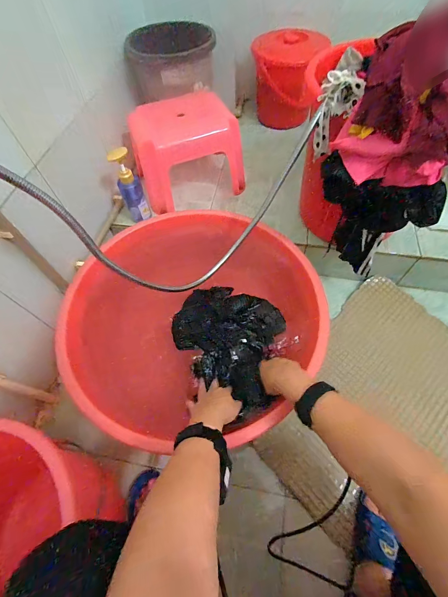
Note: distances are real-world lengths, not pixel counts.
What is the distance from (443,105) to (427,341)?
23.92 inches

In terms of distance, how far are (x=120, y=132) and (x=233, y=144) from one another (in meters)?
0.348

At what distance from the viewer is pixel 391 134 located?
1.322 ft

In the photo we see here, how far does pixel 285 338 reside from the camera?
623 millimetres

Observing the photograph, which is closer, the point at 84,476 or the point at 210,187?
the point at 84,476

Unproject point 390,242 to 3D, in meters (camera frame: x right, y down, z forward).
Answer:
(0.450, -0.152, 0.758)

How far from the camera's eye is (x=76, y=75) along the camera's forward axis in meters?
0.672

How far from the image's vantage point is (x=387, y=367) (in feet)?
2.534

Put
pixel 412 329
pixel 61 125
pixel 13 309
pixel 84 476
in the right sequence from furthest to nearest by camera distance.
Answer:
pixel 412 329
pixel 61 125
pixel 13 309
pixel 84 476

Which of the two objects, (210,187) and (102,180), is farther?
(210,187)

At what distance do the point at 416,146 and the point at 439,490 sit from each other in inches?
16.75

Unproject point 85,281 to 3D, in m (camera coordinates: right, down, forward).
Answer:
(-0.325, -0.040, 0.660)

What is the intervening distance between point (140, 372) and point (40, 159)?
51.2 cm

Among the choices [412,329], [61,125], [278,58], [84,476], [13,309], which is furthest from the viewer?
[278,58]

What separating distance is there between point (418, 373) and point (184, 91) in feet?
3.374

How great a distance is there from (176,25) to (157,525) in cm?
103.4

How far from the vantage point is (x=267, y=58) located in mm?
892

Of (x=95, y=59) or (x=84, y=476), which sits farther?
(x=95, y=59)

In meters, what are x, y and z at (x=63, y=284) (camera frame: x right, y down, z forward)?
(-0.387, -0.033, 0.675)

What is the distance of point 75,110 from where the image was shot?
2.246 feet

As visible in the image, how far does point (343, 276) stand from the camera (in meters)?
0.840

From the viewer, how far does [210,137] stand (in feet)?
2.442

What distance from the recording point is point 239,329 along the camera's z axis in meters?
0.646
